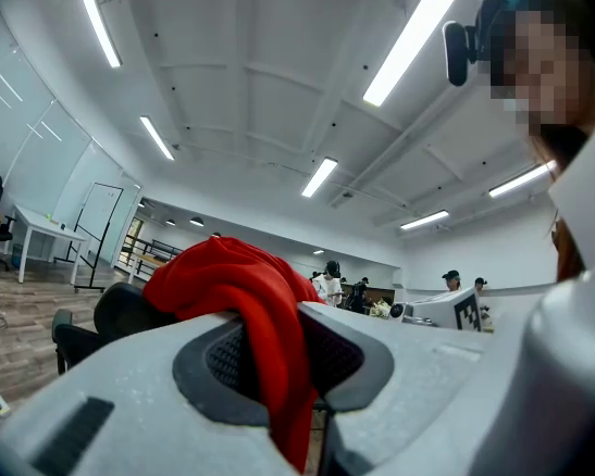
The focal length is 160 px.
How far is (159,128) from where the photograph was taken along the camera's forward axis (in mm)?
2495

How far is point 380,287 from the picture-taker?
564.4cm

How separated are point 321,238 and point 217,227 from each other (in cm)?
345.5

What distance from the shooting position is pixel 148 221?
4648 mm

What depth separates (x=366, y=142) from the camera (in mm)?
2681

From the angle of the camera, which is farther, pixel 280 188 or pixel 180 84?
pixel 280 188

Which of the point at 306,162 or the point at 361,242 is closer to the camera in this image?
the point at 306,162

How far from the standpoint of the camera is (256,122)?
8.856 feet

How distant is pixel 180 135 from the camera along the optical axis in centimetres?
277.0

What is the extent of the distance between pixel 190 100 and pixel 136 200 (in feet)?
10.156

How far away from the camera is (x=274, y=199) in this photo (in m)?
4.401

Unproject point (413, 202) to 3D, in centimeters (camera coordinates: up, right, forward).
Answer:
(86.5, 305.5, 380.7)

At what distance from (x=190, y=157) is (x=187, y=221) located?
243.0 cm

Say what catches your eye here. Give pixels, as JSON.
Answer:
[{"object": "red cloth", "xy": [277, 367]}]

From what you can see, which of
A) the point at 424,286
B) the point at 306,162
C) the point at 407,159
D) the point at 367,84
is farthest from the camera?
the point at 424,286

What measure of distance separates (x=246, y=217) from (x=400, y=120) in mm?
3914

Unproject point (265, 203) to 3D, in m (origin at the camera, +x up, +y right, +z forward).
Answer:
(0.933, -0.852, 4.320)

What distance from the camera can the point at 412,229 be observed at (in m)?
4.998
